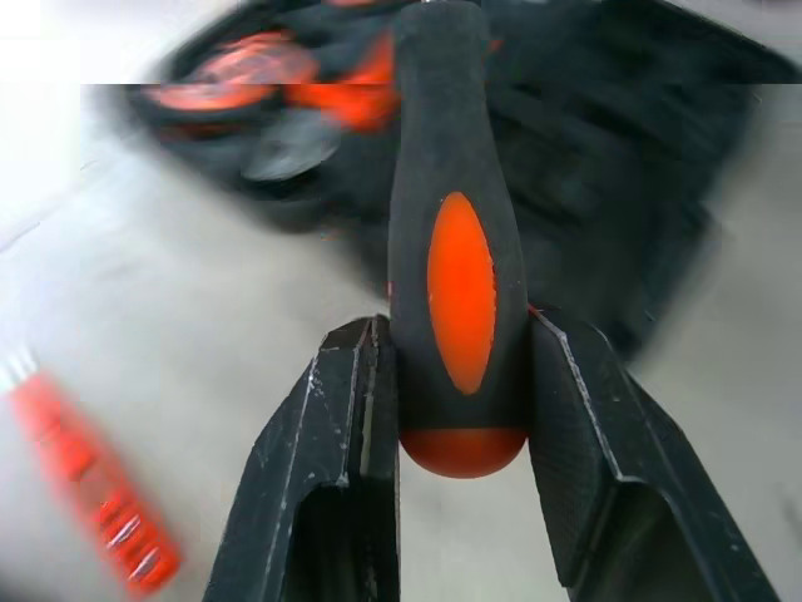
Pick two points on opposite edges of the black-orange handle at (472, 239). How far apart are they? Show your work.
Real size ≈ 2.2 cm
Edge pixels: (390, 241), (518, 238)
Size in the image = √((518 − 390)² + (241 − 238)²) = 128 px
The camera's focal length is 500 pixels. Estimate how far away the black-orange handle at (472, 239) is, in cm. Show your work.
Distance = focal length × real size / size in the image = 500 × 2.2 / 128 = 8.6 cm
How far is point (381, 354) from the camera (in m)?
0.076
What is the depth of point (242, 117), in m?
0.226
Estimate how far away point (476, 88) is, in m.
0.093
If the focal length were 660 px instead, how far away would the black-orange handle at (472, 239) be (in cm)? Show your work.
Distance = focal length × real size / size in the image = 660 × 2.2 / 128 = 11.3 cm
